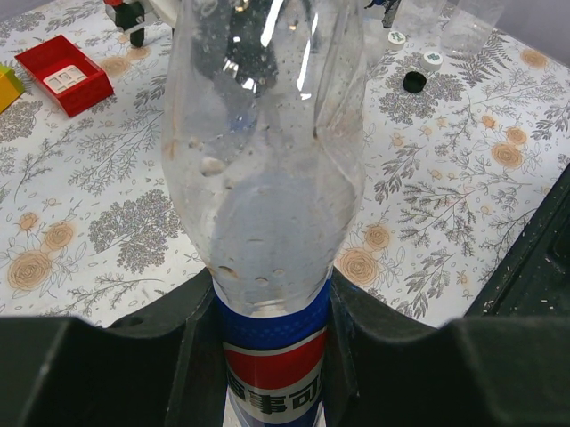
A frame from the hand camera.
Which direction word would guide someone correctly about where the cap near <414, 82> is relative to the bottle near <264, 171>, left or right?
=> right
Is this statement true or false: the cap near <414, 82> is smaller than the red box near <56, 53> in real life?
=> true
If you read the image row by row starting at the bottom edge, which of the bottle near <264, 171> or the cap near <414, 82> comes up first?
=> the bottle
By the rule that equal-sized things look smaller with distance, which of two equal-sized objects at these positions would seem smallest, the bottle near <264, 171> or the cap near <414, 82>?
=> the cap
